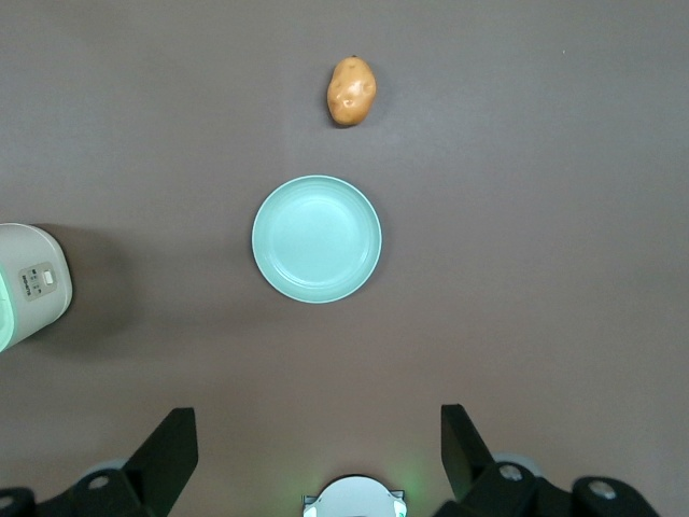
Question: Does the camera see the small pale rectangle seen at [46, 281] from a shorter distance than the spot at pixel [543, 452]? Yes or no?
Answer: Yes.

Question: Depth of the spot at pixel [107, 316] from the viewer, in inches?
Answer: About 26.0 in.

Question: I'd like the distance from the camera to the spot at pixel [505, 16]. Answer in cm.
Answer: I'd say 61.5 cm.

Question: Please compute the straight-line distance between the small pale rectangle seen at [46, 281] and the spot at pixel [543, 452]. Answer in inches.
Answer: The distance is about 34.4 in.

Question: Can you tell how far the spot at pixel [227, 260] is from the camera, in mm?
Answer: 658 mm, roughly.

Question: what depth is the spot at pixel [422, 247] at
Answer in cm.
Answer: 67.5 cm.

